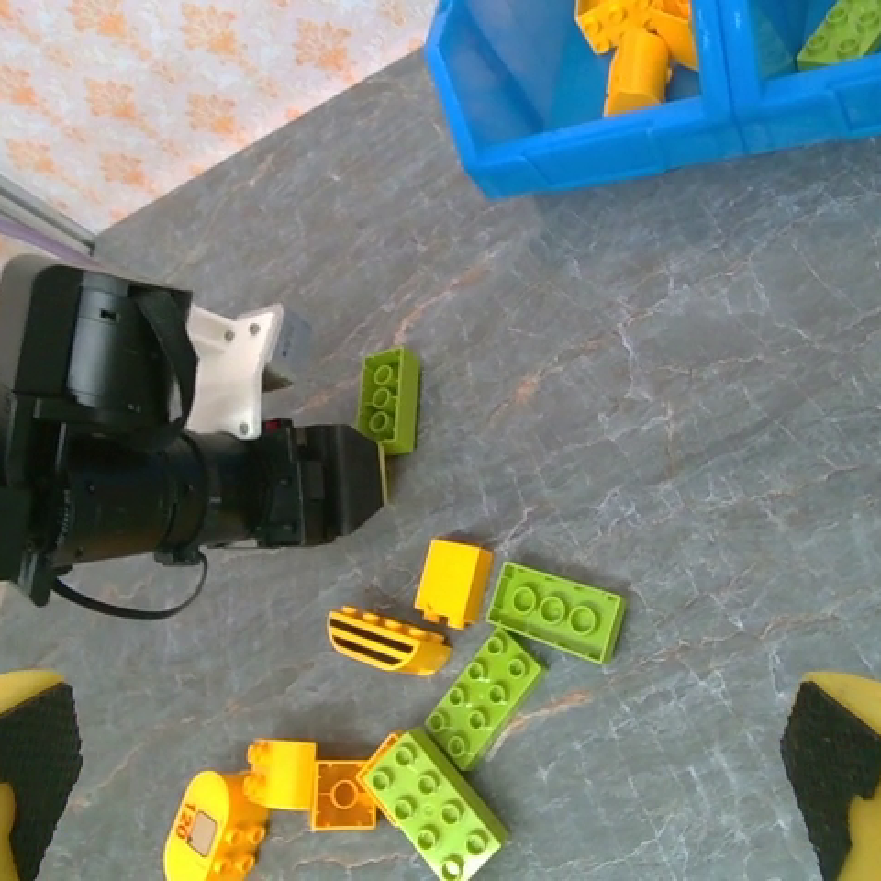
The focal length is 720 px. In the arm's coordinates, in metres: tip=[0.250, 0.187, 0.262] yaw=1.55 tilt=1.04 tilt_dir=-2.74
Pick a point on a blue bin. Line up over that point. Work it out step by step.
Blue bin: pixel (520, 81)
Going straight down, the gripper lands at: (801, 753)
Offset right in the picture ≈ -0.071 m
Offset up in the picture ≈ 0.385 m
Picture right, in the arm's axes = (cos(yaw), sin(yaw)) = (cos(1.55), sin(1.55)) = (0.021, 1.000)
Picture up, in the arm's axes = (-sin(yaw), cos(yaw)) = (-1.000, 0.021)
Move = offset right × picture right + offset up × picture up = -0.071 × (0.021, 1.000) + 0.385 × (-1.000, 0.021) = (-0.386, -0.063) m
Target = tip + move = (0.250, 0.187) + (-0.386, -0.063) = (-0.136, 0.124) m
Length of the move = √((-0.386)² + (-0.063)²) = 0.391 m
Lined up already (within 0.02 m)? 0.391 ≥ 0.02, so no
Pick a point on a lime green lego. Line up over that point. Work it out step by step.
Lime green lego: pixel (426, 797)
Going straight down, the gripper lands at: (801, 753)
Offset right in the picture ≈ -0.156 m
Offset up in the picture ≈ -0.015 m
Picture right, in the arm's axes = (cos(yaw), sin(yaw)) = (cos(1.55), sin(1.55)) = (0.021, 1.000)
Picture up, in the arm's axes = (-sin(yaw), cos(yaw)) = (-1.000, 0.021)
Move = offset right × picture right + offset up × picture up = -0.156 × (0.021, 1.000) + (-0.015) × (-1.000, 0.021) = (0.012, -0.156) m
Target = tip + move = (0.250, 0.187) + (0.012, -0.156) = (0.262, 0.031) m
Length of the move = √(0.012² + (-0.156)²) = 0.156 m
Lined up already (within 0.02 m)? 0.156 ≥ 0.02, so no
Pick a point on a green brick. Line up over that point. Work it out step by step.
Green brick: pixel (553, 610)
Going straight down, the gripper lands at: (801, 753)
Offset right in the picture ≈ -0.095 m
Offset up in the picture ≈ 0.066 m
Picture right, in the arm's axes = (cos(yaw), sin(yaw)) = (cos(1.55), sin(1.55)) = (0.021, 1.000)
Picture up, in the arm's axes = (-sin(yaw), cos(yaw)) = (-1.000, 0.021)
Move = offset right × picture right + offset up × picture up = -0.095 × (0.021, 1.000) + 0.066 × (-1.000, 0.021) = (-0.068, -0.094) m
Target = tip + move = (0.250, 0.187) + (-0.068, -0.094) = (0.182, 0.093) m
Length of the move = √((-0.068)² + (-0.094)²) = 0.116 m
Lined up already (within 0.02 m)? 0.116 ≥ 0.02, so no
